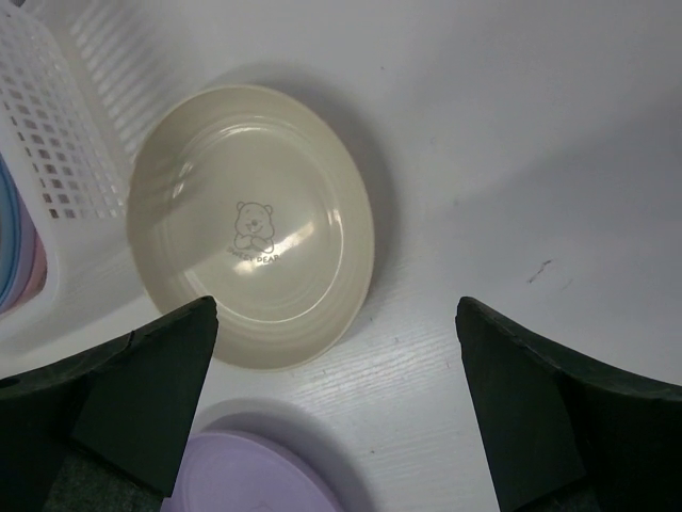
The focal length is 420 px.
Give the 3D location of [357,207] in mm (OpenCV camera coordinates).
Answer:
(5, -30, 269)

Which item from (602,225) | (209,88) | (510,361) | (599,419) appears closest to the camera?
(599,419)

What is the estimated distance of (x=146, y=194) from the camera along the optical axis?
1.043ft

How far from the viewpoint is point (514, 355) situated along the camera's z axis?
3.78 inches

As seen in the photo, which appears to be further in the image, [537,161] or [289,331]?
[289,331]

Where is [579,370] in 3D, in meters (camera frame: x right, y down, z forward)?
(0.045, 0.023, 0.081)

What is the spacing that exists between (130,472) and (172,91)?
11.46 inches

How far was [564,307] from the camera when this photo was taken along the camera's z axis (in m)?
0.248

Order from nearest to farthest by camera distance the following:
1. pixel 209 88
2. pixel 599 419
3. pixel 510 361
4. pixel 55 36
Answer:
pixel 599 419, pixel 510 361, pixel 209 88, pixel 55 36

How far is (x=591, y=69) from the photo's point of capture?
22.1 cm

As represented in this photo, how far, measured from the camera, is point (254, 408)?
341 millimetres

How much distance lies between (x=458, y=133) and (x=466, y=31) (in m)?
0.057

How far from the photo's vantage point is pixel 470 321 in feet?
0.431

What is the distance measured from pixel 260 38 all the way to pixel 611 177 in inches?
9.24

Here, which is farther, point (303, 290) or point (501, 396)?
point (303, 290)

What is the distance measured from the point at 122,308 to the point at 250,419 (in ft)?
0.499

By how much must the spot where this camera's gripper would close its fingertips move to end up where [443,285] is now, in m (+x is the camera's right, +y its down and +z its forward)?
(0.066, 0.002, 0.120)

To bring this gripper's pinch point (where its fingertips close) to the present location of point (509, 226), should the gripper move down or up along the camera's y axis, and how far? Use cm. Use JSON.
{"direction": "up", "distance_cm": 3.5}

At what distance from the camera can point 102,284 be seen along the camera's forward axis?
1.225 ft

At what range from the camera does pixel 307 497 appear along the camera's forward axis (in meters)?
0.333

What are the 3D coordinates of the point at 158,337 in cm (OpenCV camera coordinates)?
(-4.9, 2.1, 10.5)

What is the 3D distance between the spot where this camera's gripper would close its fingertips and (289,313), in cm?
16.7

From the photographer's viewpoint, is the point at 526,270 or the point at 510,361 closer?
the point at 510,361

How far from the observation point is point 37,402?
2.57 inches

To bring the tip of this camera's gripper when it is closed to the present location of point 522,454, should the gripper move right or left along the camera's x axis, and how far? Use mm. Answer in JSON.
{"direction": "right", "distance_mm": 44}

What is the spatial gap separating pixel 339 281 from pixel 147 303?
0.600ft

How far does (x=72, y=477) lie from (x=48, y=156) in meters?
0.261
